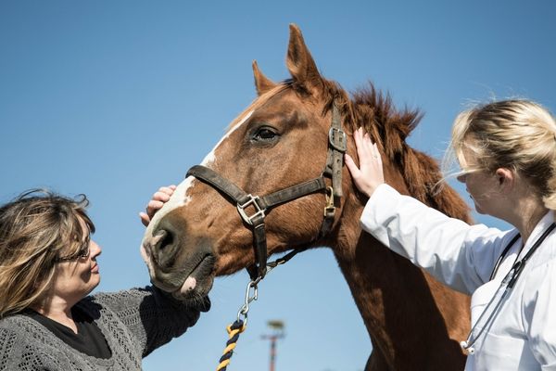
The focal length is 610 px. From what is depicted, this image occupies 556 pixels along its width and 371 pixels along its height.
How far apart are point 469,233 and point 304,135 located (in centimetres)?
107

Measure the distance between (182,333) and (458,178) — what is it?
6.28ft

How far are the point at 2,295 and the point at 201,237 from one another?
0.96 meters

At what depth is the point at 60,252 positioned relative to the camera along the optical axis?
116 inches

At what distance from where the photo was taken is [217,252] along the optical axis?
3.17m

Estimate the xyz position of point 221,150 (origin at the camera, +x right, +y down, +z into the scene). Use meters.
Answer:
(-0.31, -0.19, 3.36)

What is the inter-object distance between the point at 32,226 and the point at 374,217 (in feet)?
5.44

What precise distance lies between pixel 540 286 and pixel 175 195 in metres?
1.92

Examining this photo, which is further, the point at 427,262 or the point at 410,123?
the point at 410,123

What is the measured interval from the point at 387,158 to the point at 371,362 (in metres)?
1.25

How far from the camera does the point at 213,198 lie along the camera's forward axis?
3.19 meters

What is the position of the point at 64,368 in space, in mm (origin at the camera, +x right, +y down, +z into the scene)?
(-922, 790, 2643)

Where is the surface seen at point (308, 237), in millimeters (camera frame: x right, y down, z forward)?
(165, 286, 3350)

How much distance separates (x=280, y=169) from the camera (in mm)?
3307

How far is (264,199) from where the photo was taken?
128 inches

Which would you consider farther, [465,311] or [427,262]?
[465,311]

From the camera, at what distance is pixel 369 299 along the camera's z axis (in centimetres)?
329

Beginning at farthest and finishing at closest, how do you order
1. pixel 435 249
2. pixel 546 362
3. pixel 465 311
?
pixel 465 311, pixel 435 249, pixel 546 362

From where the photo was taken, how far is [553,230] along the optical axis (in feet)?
6.89

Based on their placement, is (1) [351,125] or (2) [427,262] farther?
(1) [351,125]

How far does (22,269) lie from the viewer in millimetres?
2859

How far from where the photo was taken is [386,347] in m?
3.24

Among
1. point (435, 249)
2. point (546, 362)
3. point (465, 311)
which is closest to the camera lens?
point (546, 362)
